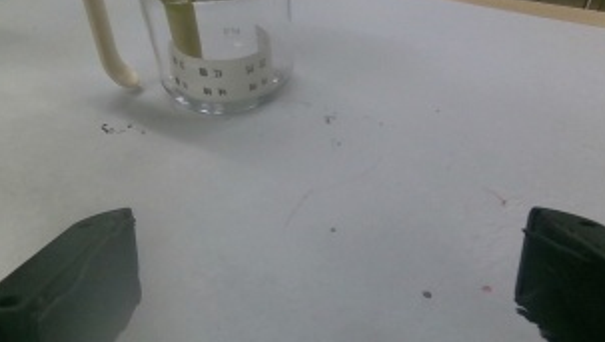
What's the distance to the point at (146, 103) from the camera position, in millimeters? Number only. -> 278
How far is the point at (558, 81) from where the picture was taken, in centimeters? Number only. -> 27.9
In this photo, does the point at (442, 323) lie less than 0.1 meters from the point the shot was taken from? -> no
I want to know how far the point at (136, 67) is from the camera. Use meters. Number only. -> 0.321
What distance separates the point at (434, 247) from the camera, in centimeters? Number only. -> 17.5
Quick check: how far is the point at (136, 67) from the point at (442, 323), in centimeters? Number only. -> 27.5
